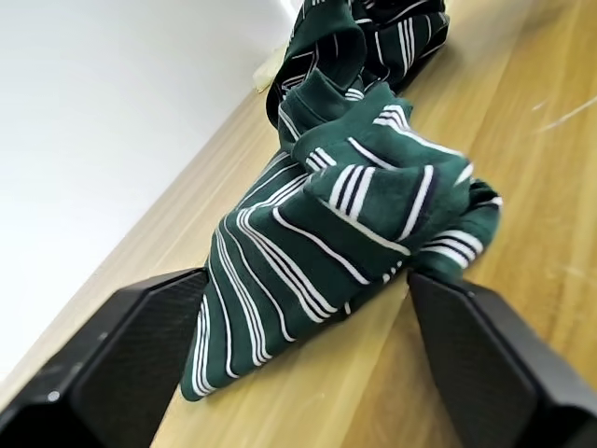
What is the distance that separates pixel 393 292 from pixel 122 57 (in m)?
0.736

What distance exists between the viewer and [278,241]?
119mm

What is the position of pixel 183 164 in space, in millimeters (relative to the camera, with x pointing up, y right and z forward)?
(183, -282, 669)

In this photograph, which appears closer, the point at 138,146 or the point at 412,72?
the point at 412,72

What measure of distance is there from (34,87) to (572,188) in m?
0.736

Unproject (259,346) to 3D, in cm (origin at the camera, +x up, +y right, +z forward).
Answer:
(-4.8, -2.0, 13.0)

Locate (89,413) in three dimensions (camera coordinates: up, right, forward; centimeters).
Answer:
(-2.9, -3.6, 4.8)

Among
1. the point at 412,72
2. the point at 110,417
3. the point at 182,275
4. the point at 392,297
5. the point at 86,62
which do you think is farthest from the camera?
the point at 86,62

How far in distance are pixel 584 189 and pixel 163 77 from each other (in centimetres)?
76.1

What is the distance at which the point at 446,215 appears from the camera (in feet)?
0.302

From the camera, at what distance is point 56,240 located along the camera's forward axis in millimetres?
526

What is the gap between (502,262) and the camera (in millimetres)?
96

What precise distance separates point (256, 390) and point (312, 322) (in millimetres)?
45

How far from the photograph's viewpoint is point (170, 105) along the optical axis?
2.118 feet

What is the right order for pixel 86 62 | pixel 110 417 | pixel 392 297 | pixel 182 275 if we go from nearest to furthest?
pixel 110 417 → pixel 182 275 → pixel 392 297 → pixel 86 62

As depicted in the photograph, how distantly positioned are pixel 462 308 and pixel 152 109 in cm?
73.3

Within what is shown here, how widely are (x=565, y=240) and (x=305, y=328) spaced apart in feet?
0.313

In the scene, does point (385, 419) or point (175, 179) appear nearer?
point (385, 419)

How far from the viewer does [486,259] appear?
10.0 centimetres

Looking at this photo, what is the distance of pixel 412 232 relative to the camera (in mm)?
93

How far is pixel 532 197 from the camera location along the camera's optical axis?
104 millimetres

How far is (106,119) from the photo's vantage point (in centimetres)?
56.7

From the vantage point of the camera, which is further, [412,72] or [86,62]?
[86,62]
